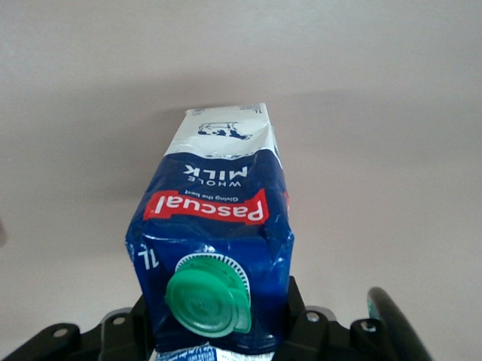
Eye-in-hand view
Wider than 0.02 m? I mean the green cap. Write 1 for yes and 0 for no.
1
